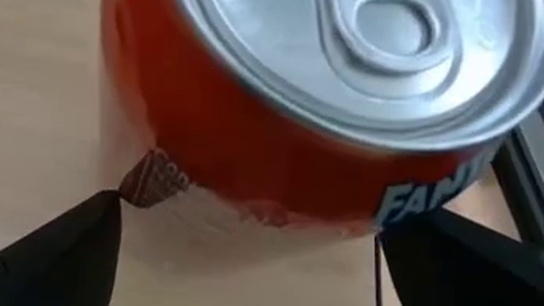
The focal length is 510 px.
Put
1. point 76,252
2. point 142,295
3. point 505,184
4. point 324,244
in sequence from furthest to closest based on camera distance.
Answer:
point 505,184 → point 324,244 → point 142,295 → point 76,252

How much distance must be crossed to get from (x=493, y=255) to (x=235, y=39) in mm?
50

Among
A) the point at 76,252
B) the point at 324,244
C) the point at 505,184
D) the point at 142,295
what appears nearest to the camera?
the point at 76,252

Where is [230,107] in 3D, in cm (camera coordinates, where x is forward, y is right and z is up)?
(8.2, -0.7, 0.7)

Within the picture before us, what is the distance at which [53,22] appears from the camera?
0.176 metres

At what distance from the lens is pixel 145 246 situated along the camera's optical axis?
6.43 inches

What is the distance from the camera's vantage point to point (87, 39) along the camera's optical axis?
17.9 centimetres

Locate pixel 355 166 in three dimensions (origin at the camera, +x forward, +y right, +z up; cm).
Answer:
(8.4, 1.3, -0.2)

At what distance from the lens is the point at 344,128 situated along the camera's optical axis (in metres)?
0.082

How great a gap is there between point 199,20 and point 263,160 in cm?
2.5

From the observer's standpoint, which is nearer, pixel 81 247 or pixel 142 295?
pixel 81 247

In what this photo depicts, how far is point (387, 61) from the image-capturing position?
85mm

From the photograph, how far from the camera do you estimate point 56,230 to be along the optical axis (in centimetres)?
8.0

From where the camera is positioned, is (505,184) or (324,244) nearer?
(324,244)

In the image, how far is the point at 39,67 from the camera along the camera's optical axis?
6.68 inches

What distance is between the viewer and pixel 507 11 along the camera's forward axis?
97 millimetres

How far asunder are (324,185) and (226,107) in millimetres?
21

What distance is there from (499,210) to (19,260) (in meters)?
0.378

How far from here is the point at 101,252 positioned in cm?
8.8

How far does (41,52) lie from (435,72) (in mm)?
140

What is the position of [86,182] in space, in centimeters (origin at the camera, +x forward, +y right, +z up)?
(16.3, -6.2, -1.0)
